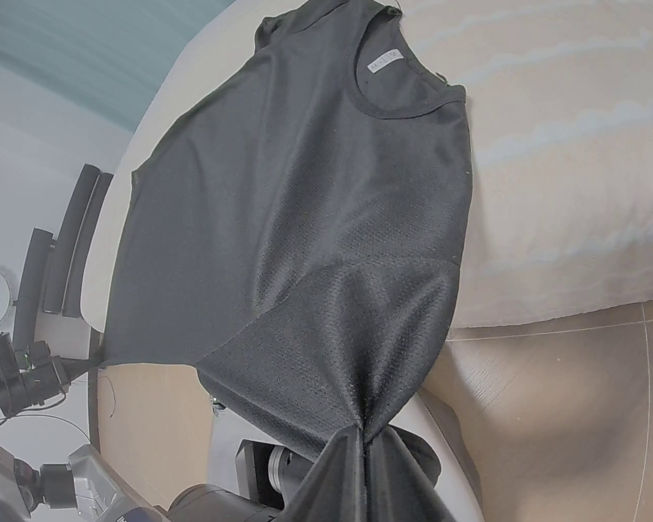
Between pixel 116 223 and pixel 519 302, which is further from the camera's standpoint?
pixel 116 223

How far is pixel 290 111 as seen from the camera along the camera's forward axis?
0.834 feet

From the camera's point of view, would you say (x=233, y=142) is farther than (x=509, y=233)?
Yes

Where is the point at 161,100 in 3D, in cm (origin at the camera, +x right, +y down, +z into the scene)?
(-58.9, -57.5, 80.4)

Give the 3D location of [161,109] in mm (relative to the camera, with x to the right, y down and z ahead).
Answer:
(-530, -488, 730)

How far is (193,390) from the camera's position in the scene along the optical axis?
0.918 meters

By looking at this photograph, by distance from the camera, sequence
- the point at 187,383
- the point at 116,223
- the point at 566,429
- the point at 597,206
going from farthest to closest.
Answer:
1. the point at 187,383
2. the point at 116,223
3. the point at 566,429
4. the point at 597,206

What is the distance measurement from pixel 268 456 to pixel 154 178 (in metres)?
0.567

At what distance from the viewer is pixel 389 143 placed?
17.0cm

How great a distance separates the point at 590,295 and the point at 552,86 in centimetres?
17.5

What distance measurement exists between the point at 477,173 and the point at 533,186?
34mm

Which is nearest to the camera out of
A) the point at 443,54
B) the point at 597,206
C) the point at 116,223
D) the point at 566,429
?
the point at 597,206

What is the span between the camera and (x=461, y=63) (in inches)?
6.58

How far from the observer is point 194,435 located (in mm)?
852

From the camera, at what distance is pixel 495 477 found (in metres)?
0.343

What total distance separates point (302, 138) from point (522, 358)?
50.7cm

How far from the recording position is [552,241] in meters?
0.122

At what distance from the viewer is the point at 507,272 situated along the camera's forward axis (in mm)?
150

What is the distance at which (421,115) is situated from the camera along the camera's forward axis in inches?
6.47

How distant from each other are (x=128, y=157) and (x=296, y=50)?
0.833 m

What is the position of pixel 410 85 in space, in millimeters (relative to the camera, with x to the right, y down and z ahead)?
(60, -137, 180)

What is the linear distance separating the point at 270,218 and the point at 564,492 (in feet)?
2.151

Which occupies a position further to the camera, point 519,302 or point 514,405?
point 514,405
